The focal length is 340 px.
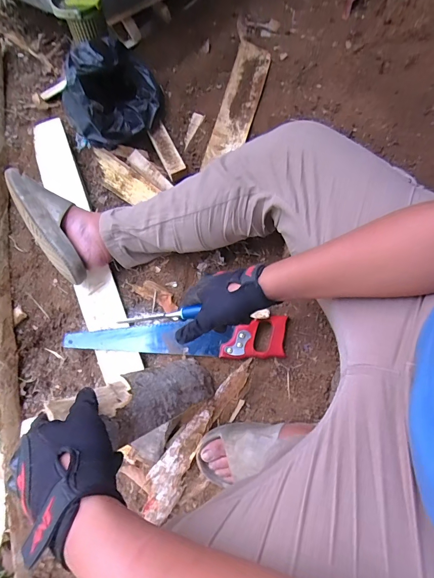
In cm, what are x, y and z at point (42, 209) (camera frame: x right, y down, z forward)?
(-35.5, -16.1, 69.9)

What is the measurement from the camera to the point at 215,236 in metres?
0.661

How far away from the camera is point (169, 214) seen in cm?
65.6

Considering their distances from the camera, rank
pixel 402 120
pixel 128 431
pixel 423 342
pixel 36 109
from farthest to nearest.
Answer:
pixel 36 109
pixel 402 120
pixel 128 431
pixel 423 342

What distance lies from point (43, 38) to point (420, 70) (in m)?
1.061

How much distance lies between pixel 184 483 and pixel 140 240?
48.3cm

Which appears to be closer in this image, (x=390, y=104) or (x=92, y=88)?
(x=390, y=104)

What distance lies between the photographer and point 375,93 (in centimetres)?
73.8

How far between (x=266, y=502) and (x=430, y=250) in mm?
302

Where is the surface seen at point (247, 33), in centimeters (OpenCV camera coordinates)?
(8.1, -68.6, 91.8)

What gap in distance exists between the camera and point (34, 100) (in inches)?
37.50

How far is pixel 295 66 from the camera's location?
853mm

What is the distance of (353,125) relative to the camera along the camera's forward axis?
754 millimetres

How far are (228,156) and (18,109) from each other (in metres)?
0.724

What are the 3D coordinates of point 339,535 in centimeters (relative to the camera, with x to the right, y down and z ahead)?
(10.0, 20.2, 28.0)

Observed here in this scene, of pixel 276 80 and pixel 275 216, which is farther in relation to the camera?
pixel 276 80

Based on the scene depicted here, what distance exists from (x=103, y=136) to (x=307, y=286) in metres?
0.625

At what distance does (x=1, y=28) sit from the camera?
3.598ft

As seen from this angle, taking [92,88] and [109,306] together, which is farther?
[92,88]

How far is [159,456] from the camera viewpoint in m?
0.651

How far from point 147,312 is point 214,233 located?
0.759ft

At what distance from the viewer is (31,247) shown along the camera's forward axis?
2.748ft

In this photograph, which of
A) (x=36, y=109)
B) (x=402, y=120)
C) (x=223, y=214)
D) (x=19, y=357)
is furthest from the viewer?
(x=36, y=109)
